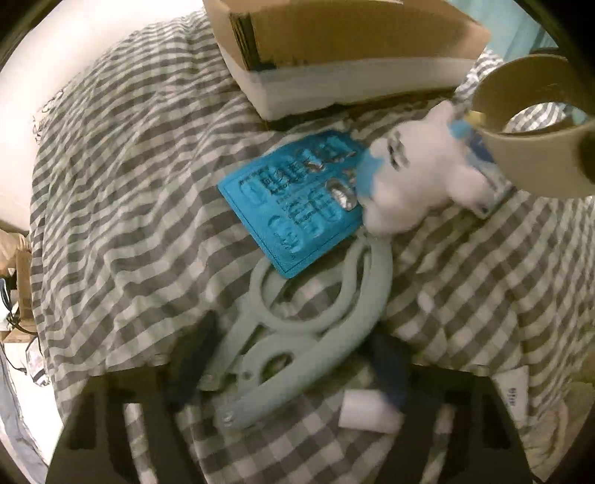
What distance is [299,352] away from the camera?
92mm

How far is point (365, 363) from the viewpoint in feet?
0.300

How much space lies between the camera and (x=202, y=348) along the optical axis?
8.5 centimetres

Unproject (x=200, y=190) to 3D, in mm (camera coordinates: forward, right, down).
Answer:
(123, -52, -37)

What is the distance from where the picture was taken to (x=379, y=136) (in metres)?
0.135

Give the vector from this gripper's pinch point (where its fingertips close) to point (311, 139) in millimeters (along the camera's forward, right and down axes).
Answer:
(3, 13, -108)

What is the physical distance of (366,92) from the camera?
0.125 m

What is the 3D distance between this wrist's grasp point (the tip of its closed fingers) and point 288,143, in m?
0.105

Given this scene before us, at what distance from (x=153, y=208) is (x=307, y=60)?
4.87 inches

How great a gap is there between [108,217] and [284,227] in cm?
12.8

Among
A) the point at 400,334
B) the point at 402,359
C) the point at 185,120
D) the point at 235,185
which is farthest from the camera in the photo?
the point at 185,120

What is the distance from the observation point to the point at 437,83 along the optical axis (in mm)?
126

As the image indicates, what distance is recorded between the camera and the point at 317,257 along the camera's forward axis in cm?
10.8

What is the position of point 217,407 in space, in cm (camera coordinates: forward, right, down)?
(8.2, -3.3, 6.8)

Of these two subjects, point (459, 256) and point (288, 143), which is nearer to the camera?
point (459, 256)

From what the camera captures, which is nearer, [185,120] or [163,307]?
[163,307]

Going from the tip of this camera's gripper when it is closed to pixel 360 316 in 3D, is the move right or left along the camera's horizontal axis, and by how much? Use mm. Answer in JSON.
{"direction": "right", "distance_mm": 30}

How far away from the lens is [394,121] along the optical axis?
0.454 feet

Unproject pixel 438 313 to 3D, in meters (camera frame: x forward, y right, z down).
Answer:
(0.095, 0.074, 0.030)

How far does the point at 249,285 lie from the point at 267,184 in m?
0.054

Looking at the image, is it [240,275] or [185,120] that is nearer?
[240,275]

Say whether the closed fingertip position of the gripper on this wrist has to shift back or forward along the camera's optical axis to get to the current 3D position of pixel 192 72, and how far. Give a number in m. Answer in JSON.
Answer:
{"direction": "forward", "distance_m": 0.035}

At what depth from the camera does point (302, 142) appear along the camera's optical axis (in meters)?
0.132

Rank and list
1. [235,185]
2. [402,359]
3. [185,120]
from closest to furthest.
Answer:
1. [402,359]
2. [235,185]
3. [185,120]

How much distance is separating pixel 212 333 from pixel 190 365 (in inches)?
0.80

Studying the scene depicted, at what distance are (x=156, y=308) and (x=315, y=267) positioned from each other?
0.278ft

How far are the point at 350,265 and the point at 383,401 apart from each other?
0.064m
